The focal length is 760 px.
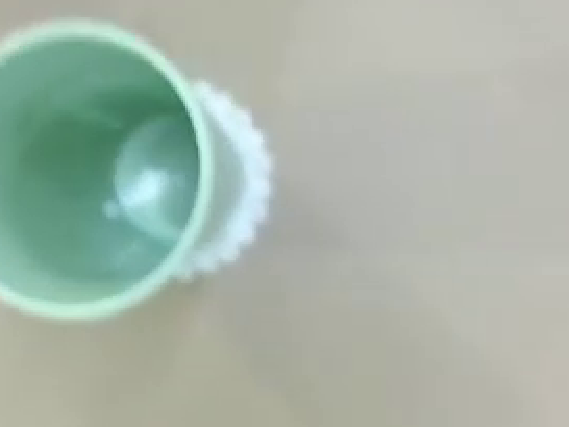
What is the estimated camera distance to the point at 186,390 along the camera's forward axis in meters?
0.37

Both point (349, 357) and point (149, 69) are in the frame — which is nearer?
point (149, 69)

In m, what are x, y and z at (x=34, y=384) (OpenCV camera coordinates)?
(-0.130, 0.091, 0.378)

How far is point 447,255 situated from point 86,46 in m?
0.21

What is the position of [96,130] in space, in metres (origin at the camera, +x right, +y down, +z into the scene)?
(-0.080, -0.036, 0.320)

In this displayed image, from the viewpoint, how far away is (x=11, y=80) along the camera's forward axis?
0.23 m

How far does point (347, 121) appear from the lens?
0.36m

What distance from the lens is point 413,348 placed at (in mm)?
367

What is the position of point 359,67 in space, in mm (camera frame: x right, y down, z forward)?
(38, -70, 364)

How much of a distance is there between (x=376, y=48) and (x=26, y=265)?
0.669 feet

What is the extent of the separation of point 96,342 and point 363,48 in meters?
0.20

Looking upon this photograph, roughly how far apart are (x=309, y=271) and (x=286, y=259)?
1.3 centimetres

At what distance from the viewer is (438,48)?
362 millimetres

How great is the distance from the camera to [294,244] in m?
0.37

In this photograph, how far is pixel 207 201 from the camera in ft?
0.70

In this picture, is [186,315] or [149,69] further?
[186,315]

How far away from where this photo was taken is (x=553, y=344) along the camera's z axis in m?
0.36

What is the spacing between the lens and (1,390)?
38.0cm

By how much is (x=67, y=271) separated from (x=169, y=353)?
0.12m

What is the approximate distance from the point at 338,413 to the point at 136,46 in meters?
0.23

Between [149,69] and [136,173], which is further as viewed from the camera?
[136,173]
